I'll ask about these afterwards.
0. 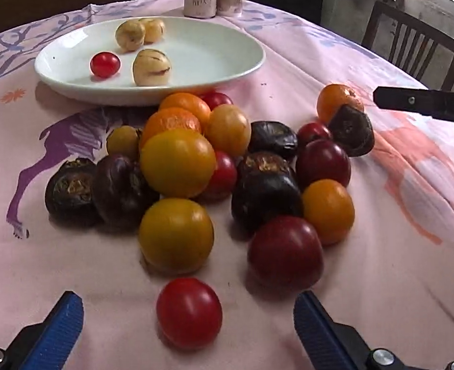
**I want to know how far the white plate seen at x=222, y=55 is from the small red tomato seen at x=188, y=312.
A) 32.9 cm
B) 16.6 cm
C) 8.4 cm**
A

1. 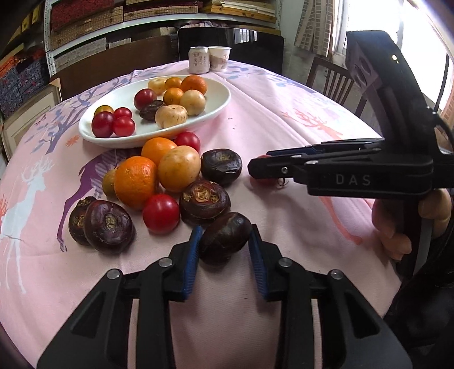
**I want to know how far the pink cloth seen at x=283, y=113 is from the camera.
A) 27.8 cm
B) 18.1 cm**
A

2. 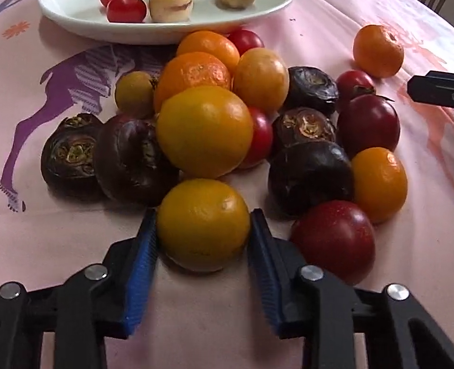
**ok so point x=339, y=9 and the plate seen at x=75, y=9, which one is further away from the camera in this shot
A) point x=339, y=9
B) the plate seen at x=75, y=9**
A

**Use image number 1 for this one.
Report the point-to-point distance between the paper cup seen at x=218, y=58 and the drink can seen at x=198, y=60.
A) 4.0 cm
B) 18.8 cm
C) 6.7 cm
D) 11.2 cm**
C

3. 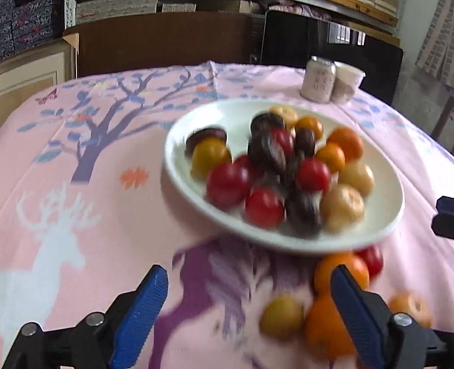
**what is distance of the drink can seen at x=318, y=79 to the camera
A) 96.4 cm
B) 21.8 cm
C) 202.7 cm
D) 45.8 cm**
D

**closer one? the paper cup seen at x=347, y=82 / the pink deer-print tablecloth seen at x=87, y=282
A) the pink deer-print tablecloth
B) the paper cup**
A

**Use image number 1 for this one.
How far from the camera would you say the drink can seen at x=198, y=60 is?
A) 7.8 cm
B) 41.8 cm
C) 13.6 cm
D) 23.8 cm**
B

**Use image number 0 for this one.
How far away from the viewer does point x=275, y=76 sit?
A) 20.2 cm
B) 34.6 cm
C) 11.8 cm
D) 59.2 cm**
B

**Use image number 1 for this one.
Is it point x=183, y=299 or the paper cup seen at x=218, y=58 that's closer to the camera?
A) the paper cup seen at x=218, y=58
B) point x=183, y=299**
B

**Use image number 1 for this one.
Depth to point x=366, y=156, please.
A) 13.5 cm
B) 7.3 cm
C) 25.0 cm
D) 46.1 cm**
B

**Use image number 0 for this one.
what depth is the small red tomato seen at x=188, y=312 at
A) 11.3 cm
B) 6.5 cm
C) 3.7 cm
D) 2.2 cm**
A

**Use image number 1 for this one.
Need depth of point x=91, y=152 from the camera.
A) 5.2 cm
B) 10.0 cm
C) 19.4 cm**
C

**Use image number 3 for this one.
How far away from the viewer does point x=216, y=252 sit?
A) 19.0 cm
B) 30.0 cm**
A

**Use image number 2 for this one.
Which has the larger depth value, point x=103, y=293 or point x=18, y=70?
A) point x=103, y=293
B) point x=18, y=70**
B

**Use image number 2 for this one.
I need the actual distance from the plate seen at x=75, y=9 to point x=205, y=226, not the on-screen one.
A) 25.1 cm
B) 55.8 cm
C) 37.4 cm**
A

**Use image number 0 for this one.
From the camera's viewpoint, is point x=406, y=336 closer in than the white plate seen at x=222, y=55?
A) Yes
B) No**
A

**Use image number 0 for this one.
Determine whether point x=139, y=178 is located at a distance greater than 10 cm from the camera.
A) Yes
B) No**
A

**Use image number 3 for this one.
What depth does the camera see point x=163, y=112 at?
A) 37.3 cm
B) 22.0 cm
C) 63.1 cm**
A

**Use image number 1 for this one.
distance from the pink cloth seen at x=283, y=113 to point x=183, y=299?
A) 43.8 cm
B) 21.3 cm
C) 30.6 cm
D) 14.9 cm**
C

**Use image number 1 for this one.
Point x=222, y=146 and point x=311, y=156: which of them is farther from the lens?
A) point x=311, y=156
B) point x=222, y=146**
B

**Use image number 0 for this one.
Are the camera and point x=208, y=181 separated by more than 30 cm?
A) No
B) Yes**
A

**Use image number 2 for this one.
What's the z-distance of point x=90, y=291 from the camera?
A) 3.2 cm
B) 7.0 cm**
B

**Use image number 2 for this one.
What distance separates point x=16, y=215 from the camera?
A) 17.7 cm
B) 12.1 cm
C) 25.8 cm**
B

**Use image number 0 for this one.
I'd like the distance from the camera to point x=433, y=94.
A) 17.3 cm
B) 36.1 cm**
A

